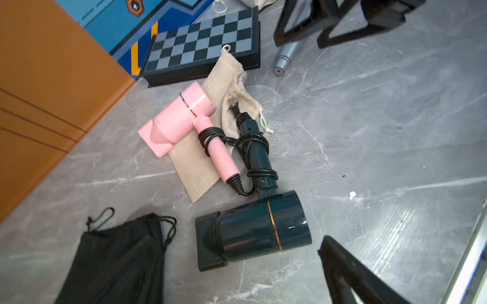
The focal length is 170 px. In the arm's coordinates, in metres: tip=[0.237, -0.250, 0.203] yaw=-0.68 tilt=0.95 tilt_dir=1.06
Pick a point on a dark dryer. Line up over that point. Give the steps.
Dark dryer: pixel (258, 226)
Going straight down, the gripper lands at: (264, 242)
Offset right in the picture ≈ -0.006 m
Offset up in the picture ≈ 0.017 m
Picture right, in the arm's axes = (cos(yaw), sin(yaw)) = (cos(-0.68), sin(-0.68)) = (0.778, -0.629)
Picture up, in the arm's axes = (-sin(yaw), cos(yaw)) = (0.629, 0.778)
Move = offset right * picture right + offset up * picture up = -0.006 * (0.778, -0.629) + 0.017 * (0.629, 0.778) = (0.006, 0.017) m
Goal = tip + move = (0.237, -0.250) + (0.006, 0.017) = (0.243, -0.233) m
Distance to move = sqrt(0.006^2 + 0.017^2) = 0.018 m
Already lined up (within 0.02 m)? 0.018 < 0.02, so yes
